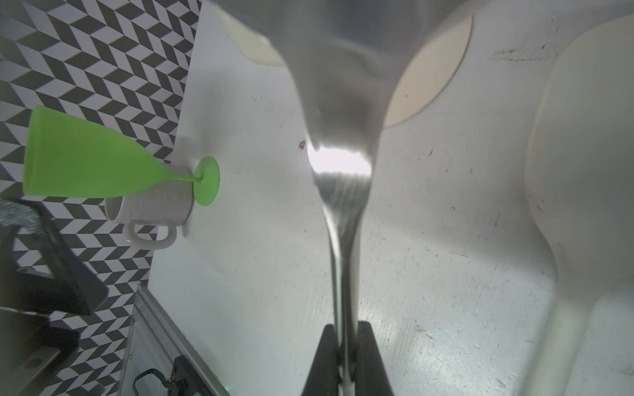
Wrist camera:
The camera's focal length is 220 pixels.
From the viewpoint of this photo, point (513,373) is 14.8 cm away.
The front-to-back separation from point (332,332) back to point (128,380) is 38.6 cm.
The range from the camera to point (490,133) is 16.4 cm.
Point (240,270) has a depth from the camera of 30.1 cm.
In camera coordinates, point (143,11) has a depth of 39.9 cm.
